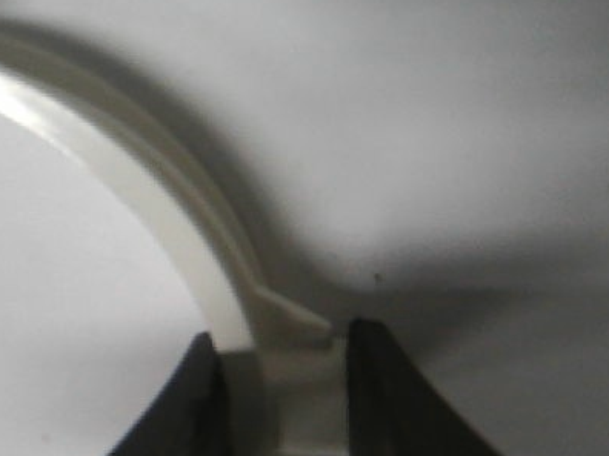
- extra depth of the spot at pixel (482, 197) over the spot at pixel (406, 398) (millimeters): 29
- estimated depth of the spot at pixel (114, 255) (millimeters): 130
- sensor-to-spot at pixel (125, 254) distance (millimeters): 130
- the spot at pixel (48, 6) camera depth (millimeters): 118
- distance camera to the spot at pixel (288, 295) (millimeters): 127
- the spot at pixel (477, 77) depth estimate (millimeters): 116
